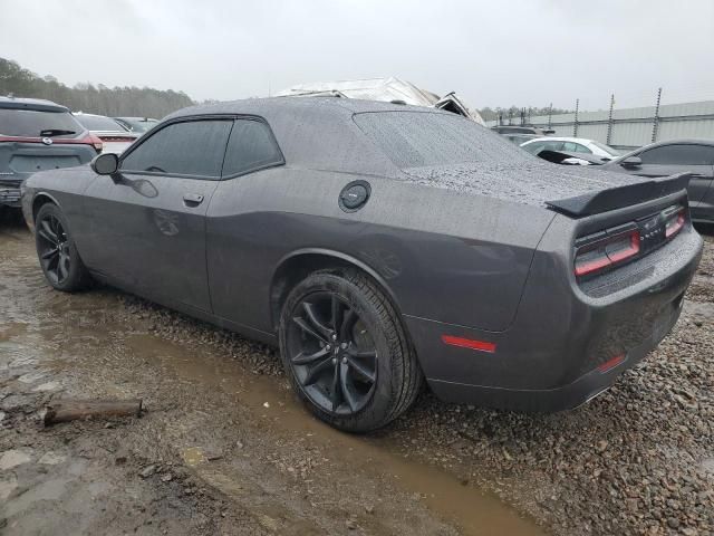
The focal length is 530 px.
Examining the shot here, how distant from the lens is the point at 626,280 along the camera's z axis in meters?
2.03

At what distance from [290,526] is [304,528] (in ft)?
0.16

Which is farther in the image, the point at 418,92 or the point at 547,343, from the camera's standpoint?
the point at 418,92

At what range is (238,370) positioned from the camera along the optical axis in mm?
3107

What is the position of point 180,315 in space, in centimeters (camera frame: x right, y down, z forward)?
(-131, 35, 389)

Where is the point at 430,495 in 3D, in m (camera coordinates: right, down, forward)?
(0.29, 0.91, 2.10)

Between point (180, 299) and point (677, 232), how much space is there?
9.13 ft

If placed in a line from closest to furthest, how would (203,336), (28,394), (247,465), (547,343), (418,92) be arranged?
(547,343) → (247,465) → (28,394) → (203,336) → (418,92)

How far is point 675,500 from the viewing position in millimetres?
2043

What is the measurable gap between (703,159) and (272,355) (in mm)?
6811

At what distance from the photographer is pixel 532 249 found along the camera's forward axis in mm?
1816

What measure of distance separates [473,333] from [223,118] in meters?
1.97

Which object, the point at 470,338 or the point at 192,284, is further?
the point at 192,284

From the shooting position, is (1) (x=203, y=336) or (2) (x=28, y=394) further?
(1) (x=203, y=336)

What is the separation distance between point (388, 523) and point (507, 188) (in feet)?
4.53

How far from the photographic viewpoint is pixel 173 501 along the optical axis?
199cm

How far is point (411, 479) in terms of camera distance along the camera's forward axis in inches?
86.4

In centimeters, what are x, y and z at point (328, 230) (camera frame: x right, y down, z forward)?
(-13, -17, 233)

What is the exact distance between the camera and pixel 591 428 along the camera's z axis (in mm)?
2516

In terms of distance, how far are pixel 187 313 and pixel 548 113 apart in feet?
84.8

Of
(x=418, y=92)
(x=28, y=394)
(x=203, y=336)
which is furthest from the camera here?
(x=418, y=92)

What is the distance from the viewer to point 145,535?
1.82 meters

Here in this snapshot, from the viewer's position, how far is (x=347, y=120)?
2.57 m
